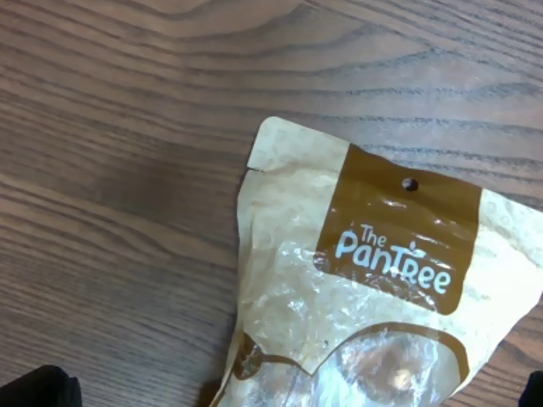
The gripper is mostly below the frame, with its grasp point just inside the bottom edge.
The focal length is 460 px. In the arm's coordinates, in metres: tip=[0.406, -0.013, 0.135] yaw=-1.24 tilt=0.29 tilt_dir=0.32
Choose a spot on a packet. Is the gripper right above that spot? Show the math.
Packet: at (396, 258)
Where the gripper would land: (288, 264)
Gap right in the picture ≈ 0.049 m
Gap up in the picture ≈ 0.003 m
Picture right, in the arm's axes = (cos(yaw), sin(yaw)) = (cos(-1.24), sin(-1.24)) = (0.325, -0.946)
Picture up, in the arm's axes = (-sin(yaw), cos(yaw)) = (0.946, 0.325)
Move = gap right × picture right + gap up × picture up = 0.049 × (0.325, -0.946) + 0.003 × (0.946, 0.325) = (0.019, -0.045) m
New position = tip + move = (0.406, -0.013) + (0.019, -0.045) = (0.425, -0.058) m
Distance to move = √(0.019² + (-0.045)²) = 0.049 m
Lined up (within 0.02 m)? 0.049 ≥ 0.02, so no
